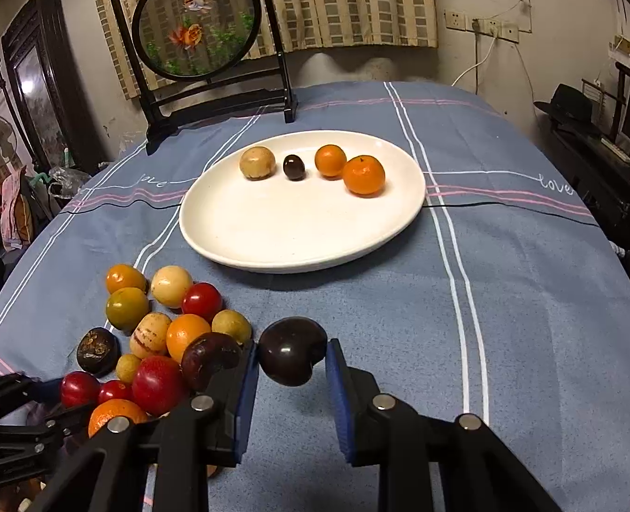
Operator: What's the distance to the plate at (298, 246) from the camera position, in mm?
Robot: 259 mm
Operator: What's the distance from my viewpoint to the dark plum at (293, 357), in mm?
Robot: 108 mm
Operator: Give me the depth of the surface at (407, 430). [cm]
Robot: 6.2 cm
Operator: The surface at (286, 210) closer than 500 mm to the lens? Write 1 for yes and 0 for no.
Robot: 1
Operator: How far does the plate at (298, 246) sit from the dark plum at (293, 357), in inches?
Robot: 6.2 in
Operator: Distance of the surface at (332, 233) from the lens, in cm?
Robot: 26.5 cm
